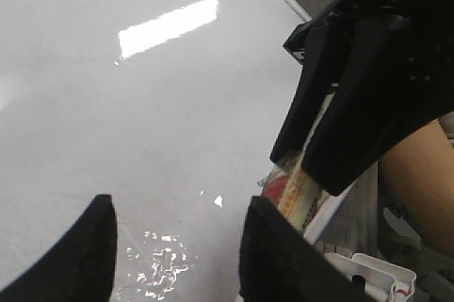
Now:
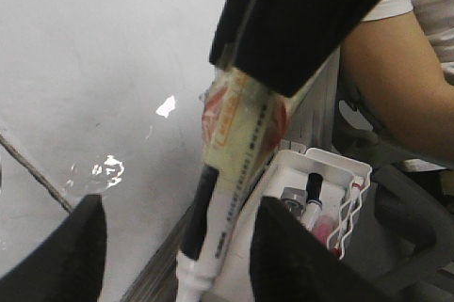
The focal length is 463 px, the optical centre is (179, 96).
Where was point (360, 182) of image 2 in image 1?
[406, 289]
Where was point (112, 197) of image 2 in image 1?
[191, 278]
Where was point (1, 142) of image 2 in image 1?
hidden
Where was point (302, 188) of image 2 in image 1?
hidden
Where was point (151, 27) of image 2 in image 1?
[216, 146]
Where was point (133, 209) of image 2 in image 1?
[206, 288]
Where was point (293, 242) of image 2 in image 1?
on the gripper
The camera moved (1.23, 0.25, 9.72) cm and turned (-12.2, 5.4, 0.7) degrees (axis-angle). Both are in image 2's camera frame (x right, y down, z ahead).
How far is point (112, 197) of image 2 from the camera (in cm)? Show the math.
Same point in image 1: (191, 278)
Lens distortion: small
With the camera's turn undone = (191, 278) rotated by (12.2, -5.4, -0.7) degrees = (149, 172)
Shift in x = 149 - 112 = 37 px
Pixels from centre = 149 - 179 = -30 px
Depth = (focal length * move right - pixels from centre * move ahead) / shift = (463 * 1.23 - (-30) * 9.72) / 37 = (569.49 - (-291.6)) / 37 = 861.09 / 37 = 23.3 cm
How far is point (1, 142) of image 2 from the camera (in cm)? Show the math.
Same point in image 1: hidden, so can't triangulate
Depth: about 20.9 cm
